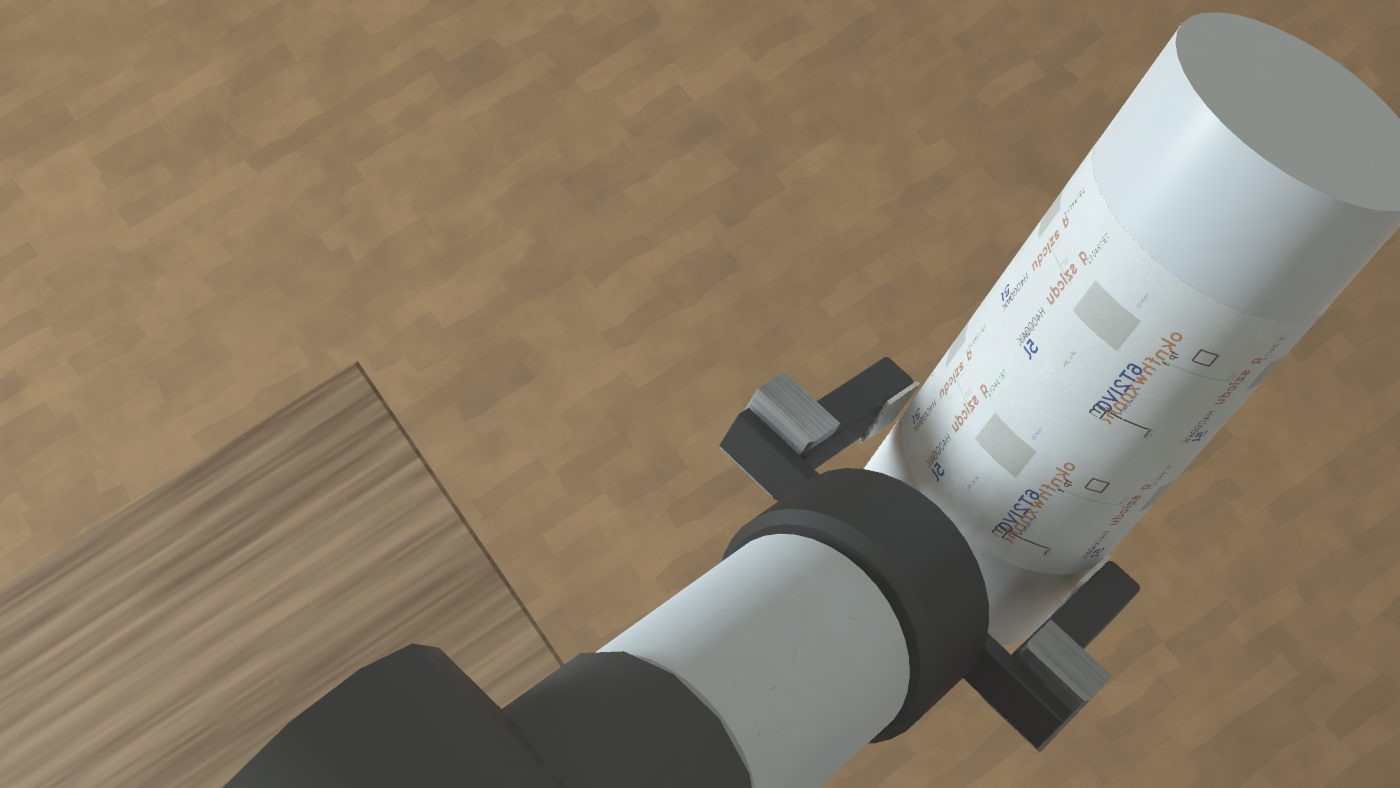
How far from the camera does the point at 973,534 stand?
1.808 feet

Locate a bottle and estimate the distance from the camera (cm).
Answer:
(1149, 304), 48.9 cm

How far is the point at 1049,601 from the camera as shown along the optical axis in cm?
57.1

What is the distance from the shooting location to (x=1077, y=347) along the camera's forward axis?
507mm

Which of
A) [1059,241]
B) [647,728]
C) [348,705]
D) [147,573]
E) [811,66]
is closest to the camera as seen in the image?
[348,705]

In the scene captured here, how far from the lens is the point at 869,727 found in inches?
18.63

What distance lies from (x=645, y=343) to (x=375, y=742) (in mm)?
1493

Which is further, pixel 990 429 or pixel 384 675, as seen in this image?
pixel 990 429

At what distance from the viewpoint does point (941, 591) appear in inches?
19.20

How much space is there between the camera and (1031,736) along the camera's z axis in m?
0.516

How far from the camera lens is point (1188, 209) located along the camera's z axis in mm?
473

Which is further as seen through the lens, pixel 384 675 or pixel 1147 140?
pixel 1147 140

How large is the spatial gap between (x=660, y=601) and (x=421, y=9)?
69.2 centimetres

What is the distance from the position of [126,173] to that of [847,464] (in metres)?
0.795

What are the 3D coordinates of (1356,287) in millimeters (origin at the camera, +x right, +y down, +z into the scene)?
(654, -106, 1877)

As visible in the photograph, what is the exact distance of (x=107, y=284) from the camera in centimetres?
188.9

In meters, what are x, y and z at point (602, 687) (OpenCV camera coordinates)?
(-0.022, 0.066, 0.425)

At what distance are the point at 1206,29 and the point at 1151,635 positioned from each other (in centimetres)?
133.6
